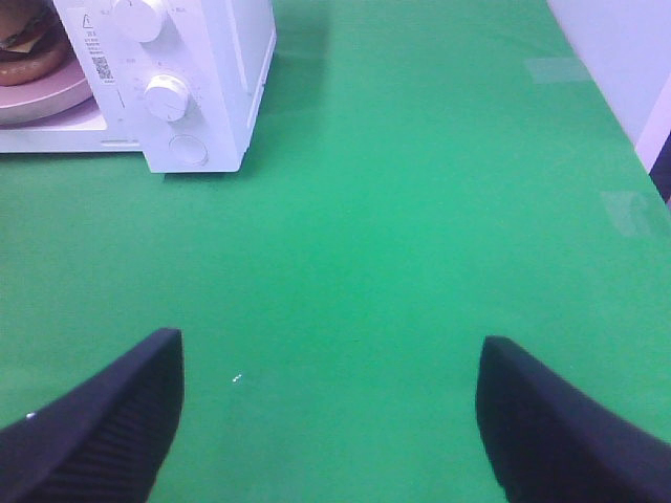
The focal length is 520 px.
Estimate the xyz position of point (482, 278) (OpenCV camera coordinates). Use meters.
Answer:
(0.122, 0.038, 0.439)

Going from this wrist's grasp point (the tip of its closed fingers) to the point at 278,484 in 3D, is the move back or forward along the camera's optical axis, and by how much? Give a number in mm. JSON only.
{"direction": "forward", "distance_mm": 215}

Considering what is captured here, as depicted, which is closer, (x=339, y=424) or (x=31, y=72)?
(x=339, y=424)

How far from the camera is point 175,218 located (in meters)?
0.510

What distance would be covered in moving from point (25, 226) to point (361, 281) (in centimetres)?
33.3

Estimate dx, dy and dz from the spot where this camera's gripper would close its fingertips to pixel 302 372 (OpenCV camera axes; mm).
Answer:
(-25, 72, 267)

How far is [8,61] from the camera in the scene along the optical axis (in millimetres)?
516

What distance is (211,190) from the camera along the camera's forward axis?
0.536 metres

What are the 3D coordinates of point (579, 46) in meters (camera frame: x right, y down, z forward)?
(0.319, -0.244, 0.696)

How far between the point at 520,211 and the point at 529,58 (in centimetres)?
28.2

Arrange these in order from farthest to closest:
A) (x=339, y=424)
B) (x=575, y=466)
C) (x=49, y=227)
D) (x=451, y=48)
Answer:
(x=451, y=48) > (x=49, y=227) > (x=339, y=424) > (x=575, y=466)

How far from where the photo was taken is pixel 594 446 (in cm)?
7.7

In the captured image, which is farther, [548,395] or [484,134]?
[484,134]

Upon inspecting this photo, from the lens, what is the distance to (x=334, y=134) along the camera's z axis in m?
0.589

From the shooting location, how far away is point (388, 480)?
333 millimetres

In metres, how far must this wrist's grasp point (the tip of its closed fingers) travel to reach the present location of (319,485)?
0.249

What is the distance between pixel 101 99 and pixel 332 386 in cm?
32.8

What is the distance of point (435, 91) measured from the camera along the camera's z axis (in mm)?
635

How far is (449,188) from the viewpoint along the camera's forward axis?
1.696 feet

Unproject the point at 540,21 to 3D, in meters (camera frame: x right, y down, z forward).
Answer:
(0.283, -0.293, 0.735)

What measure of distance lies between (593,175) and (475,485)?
1.077 feet

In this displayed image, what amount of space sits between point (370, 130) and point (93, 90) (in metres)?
0.281

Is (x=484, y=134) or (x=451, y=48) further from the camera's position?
(x=451, y=48)

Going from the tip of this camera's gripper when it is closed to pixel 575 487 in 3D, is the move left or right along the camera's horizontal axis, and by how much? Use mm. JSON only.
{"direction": "right", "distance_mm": 37}

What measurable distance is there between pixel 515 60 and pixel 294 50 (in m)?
0.292

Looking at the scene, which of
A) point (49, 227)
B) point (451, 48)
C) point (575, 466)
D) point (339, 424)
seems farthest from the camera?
point (451, 48)

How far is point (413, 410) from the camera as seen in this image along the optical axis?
36.3 cm
